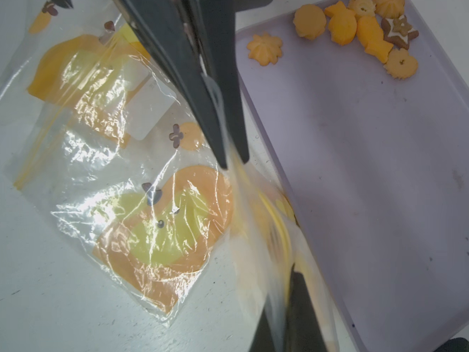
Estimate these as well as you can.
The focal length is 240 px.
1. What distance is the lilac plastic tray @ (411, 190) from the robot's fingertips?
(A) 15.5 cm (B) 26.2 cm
B
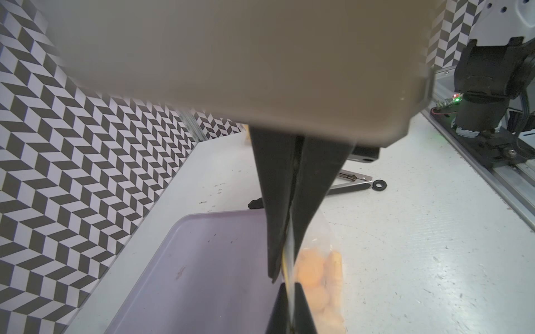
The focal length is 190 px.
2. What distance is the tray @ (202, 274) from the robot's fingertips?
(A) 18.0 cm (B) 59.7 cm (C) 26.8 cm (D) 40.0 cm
C
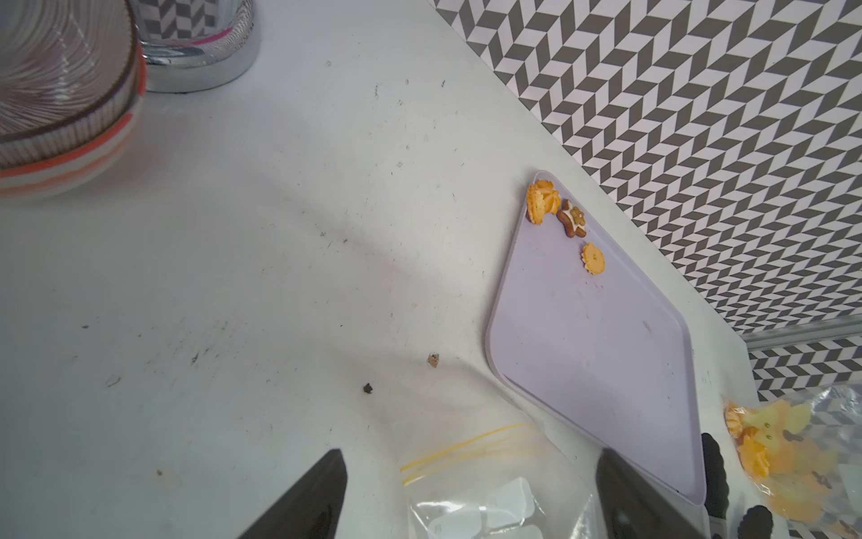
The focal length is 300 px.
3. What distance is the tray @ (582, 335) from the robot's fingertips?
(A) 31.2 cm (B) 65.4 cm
A
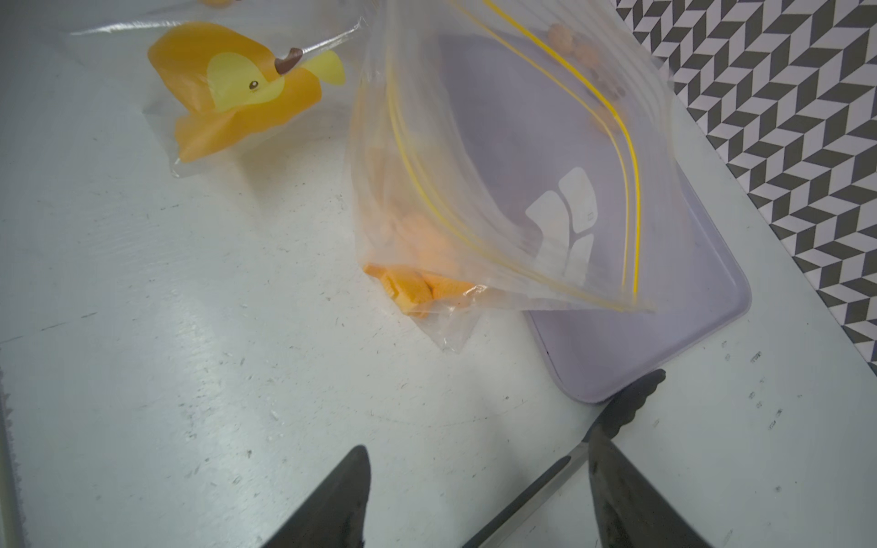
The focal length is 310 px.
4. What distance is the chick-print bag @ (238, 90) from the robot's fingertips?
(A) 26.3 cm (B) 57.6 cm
A
